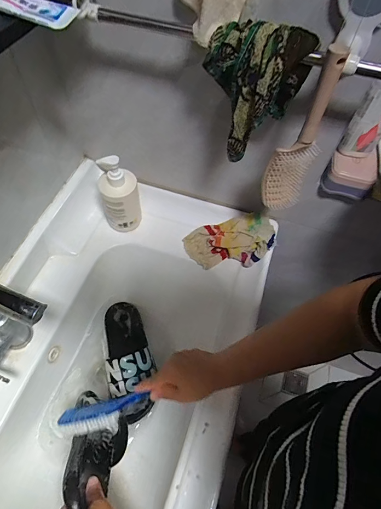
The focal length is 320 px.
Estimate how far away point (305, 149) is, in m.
0.432
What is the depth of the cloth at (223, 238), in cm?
67.7
